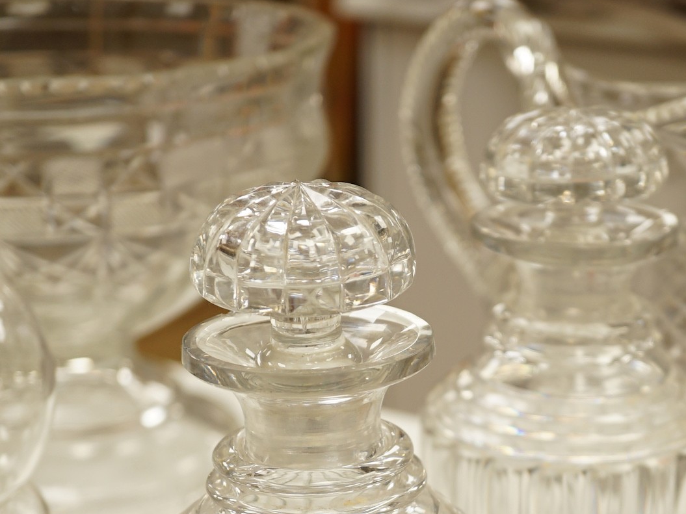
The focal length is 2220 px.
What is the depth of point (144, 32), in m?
0.993
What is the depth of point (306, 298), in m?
0.526
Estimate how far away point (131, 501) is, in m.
0.886
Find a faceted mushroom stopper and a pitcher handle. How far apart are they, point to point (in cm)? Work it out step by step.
Faceted mushroom stopper: pixel (302, 254), depth ~ 52.5 cm
Pitcher handle: pixel (444, 121), depth ~ 77.5 cm
Gap across the image ~ 7.7 cm
Depth gap = 77.5 - 52.5 = 25.0 cm
Total distance = sqrt(gap across the image**2 + depth gap**2) = sqrt(7.7**2 + 25.0**2) = 26.2 cm
